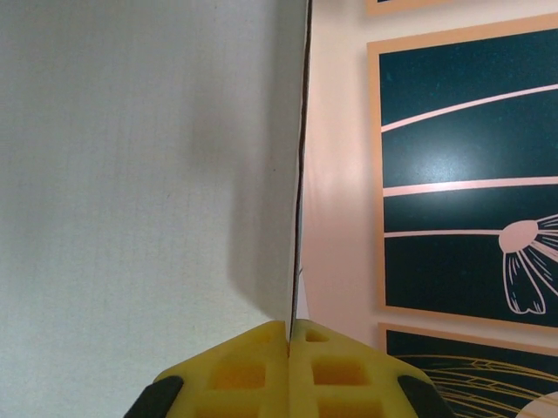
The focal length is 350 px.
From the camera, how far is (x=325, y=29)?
13.10 inches

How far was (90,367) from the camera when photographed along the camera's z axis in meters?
0.178

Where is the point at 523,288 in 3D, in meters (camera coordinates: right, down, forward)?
(0.271, 0.084, 0.378)

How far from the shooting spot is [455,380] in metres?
0.469

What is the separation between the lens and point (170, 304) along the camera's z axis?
0.768 ft

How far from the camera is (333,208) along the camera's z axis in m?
0.417

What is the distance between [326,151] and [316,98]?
0.059 m

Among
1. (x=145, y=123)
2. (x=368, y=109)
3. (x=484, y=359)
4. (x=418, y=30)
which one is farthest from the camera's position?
(x=484, y=359)

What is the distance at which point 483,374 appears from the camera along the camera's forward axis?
448 mm

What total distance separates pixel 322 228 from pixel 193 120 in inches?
9.28

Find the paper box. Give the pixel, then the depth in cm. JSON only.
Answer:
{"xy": [132, 174], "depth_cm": 20.0}

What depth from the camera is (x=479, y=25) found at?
11.41 inches

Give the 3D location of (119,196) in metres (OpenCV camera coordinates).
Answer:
(-0.089, -0.009, 0.192)

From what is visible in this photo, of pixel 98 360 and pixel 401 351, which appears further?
pixel 401 351

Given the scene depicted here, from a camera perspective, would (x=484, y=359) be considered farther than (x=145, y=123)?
Yes

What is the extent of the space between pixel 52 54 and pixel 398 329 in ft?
1.540

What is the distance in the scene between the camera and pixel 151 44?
0.689ft

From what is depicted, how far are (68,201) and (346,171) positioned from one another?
29.0cm
